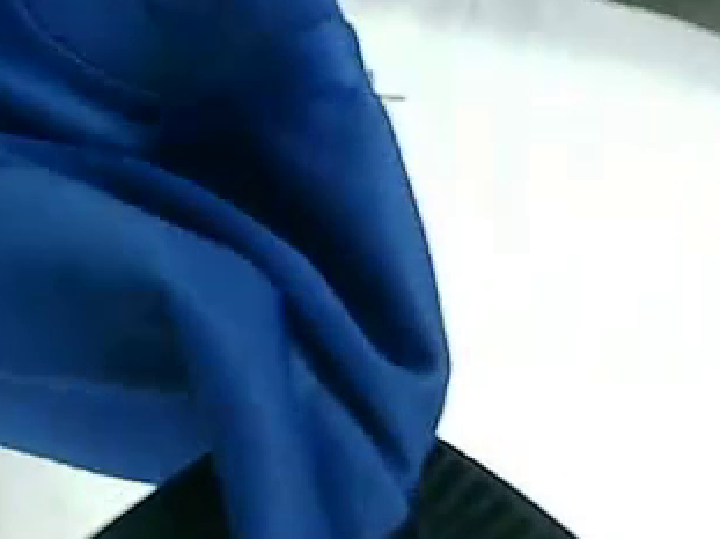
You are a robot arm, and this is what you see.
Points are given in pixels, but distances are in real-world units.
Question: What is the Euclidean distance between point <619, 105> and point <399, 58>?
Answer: approx. 0.048 meters

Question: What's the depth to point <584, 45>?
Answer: approx. 0.220 meters

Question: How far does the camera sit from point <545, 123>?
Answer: approx. 0.224 meters

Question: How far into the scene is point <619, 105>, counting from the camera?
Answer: approx. 0.223 meters

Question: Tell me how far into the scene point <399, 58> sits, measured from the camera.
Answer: approx. 0.220 meters

